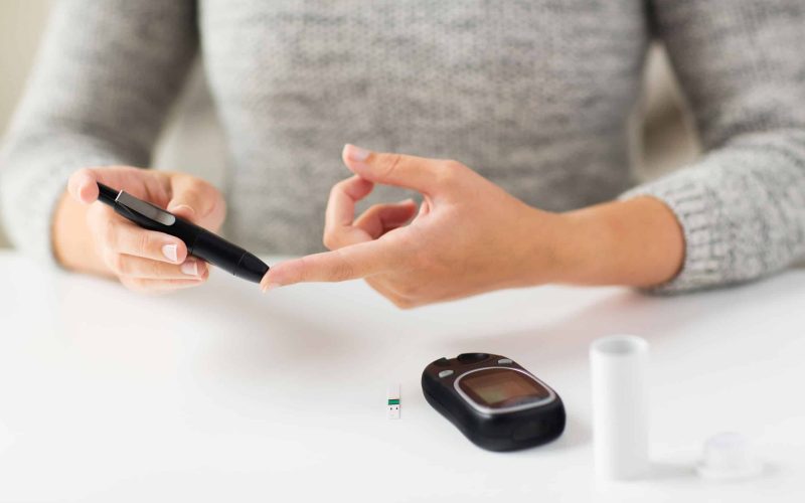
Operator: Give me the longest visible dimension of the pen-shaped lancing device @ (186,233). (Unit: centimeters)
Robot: 11.5 centimetres
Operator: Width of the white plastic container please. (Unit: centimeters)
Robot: 2.7 centimetres
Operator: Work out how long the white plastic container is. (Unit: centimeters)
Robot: 7.2 centimetres
